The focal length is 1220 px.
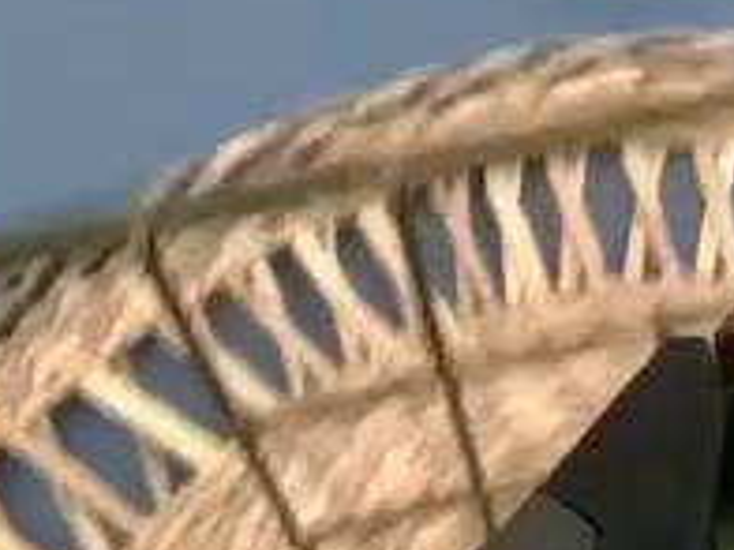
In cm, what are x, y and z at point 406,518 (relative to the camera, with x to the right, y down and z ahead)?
(0.9, 4.5, 23.3)

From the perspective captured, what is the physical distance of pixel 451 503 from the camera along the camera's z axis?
0.233 meters

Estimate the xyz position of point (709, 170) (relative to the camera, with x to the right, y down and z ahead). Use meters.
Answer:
(0.076, -0.023, 0.261)

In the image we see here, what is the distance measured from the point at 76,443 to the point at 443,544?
2.91 inches

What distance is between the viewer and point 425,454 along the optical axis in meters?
0.239

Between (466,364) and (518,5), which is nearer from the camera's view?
(466,364)

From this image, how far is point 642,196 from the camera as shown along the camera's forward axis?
0.261 meters

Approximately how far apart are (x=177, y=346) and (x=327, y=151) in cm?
5.3

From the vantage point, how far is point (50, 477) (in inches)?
9.74

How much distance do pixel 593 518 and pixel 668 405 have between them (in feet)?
0.063

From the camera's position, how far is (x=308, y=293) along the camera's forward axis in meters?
0.260

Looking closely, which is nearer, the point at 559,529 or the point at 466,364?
the point at 559,529

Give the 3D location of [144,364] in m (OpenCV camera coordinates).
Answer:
(-0.042, 0.017, 0.255)

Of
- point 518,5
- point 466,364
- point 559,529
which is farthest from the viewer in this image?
point 518,5

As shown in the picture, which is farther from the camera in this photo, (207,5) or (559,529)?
(207,5)

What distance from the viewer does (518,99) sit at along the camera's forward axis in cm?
27.6

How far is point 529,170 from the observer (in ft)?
0.886

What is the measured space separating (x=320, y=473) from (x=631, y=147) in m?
0.098

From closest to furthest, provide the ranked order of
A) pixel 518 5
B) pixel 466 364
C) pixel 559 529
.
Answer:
1. pixel 559 529
2. pixel 466 364
3. pixel 518 5

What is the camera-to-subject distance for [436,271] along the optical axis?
0.260 meters

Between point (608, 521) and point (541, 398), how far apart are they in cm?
17.2

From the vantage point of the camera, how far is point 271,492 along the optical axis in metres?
0.231

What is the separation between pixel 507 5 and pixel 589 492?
23.6 cm
